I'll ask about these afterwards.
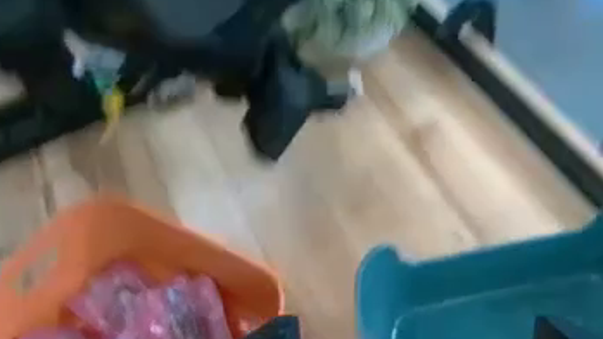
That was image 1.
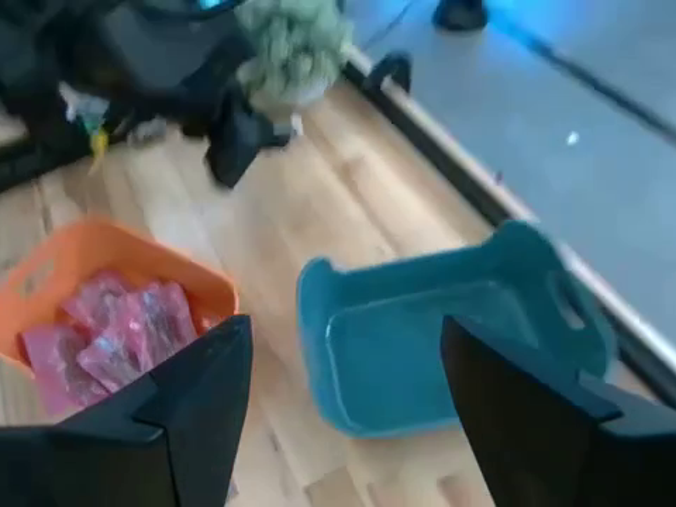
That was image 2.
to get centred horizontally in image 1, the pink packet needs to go right.
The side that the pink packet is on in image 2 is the left.
